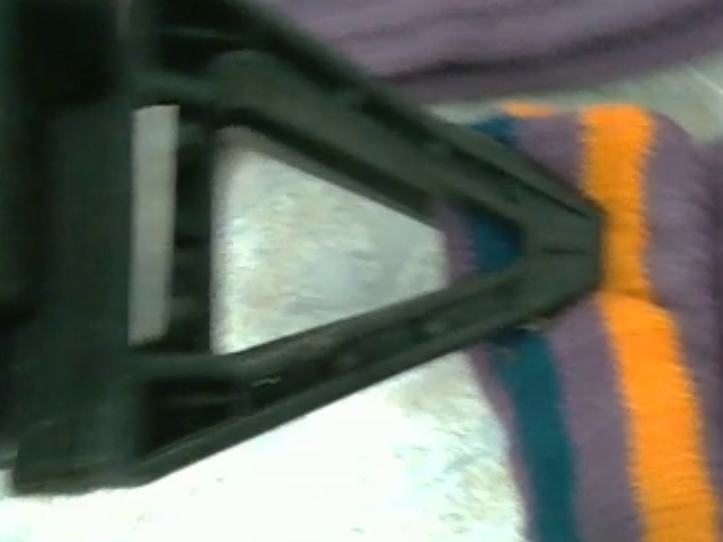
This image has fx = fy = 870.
Measured from the camera, the farther of the spot at (448, 366) and the spot at (508, 358) is the spot at (448, 366).
Depth-wise, of the spot at (501, 164) and the spot at (349, 276), the nearer is the spot at (501, 164).
The range from the camera to the spot at (486, 470) is 16.1 cm.
The z-distance from the camera to the spot at (463, 347) is 12.3 cm.
The range from the camera to the spot at (607, 358) is 12.4 cm.
